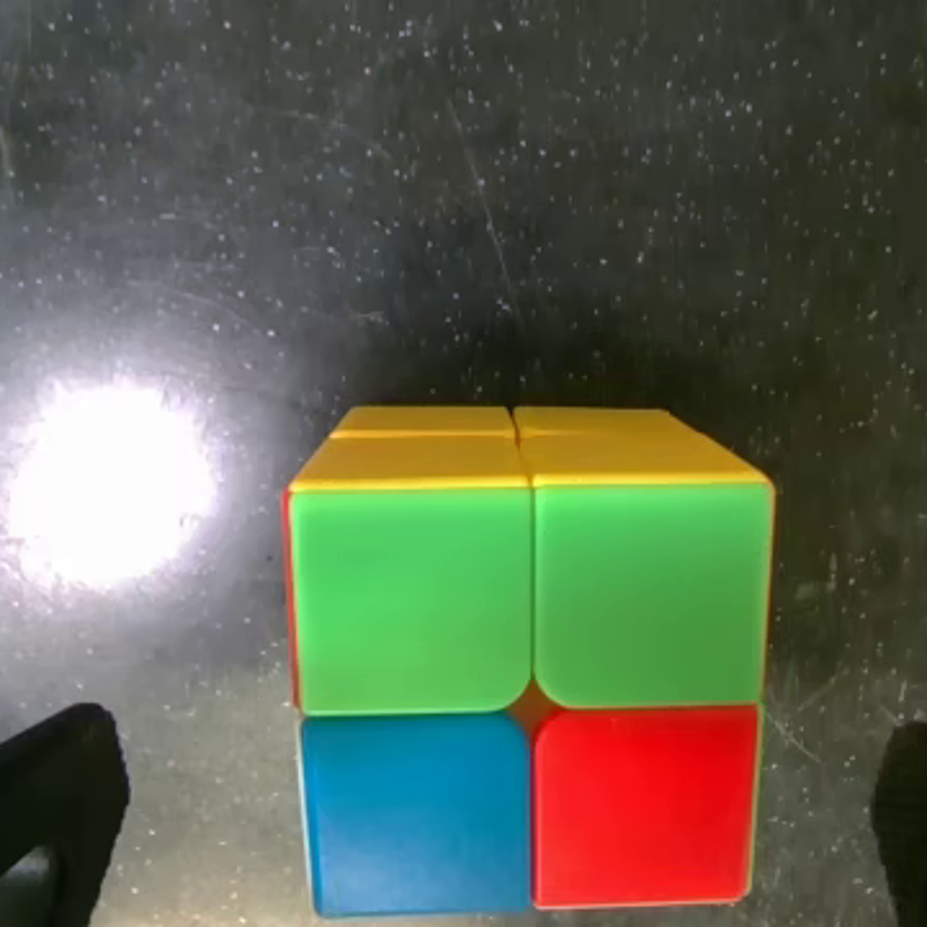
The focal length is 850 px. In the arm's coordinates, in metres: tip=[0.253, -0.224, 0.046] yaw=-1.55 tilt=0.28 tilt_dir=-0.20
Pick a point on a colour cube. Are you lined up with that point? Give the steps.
Colour cube: pixel (526, 696)
Spot straight below the gripper: (503, 730)
Gap right in the image ≈ 0.001 m
Gap up in the image ≈ 0.009 m
Image right, in the arm's axes = (cos(yaw), sin(yaw)) = (cos(-1.55), sin(-1.55)) = (0.021, -1.000)
Image up, in the arm's axes = (-sin(yaw), cos(yaw)) = (1.000, 0.021)
Move = gap right * image right + gap up * image up = 0.001 * (0.021, -1.000) + 0.009 * (1.000, 0.021) = (0.009, -0.001) m
Target = tip + move = (0.253, -0.224) + (0.009, -0.001) = (0.262, -0.225) m
Length of the move = sqrt(0.009^2 + (-0.001)^2) = 0.009 m
Lined up (within 0.02 m)? 0.009 < 0.02, so yes
